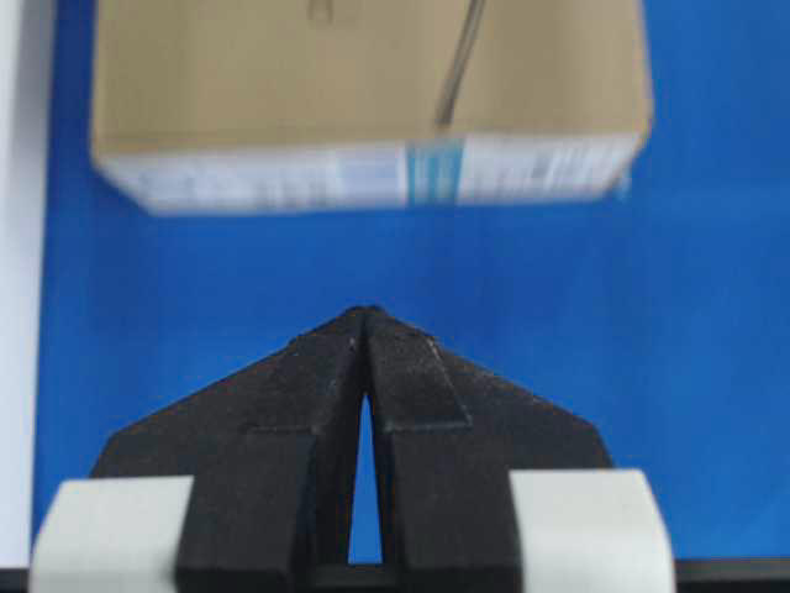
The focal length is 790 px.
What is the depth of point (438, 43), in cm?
28.8
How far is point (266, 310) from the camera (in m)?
0.336
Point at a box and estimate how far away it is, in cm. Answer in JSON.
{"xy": [369, 73], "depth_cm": 28.6}
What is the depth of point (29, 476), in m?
0.325
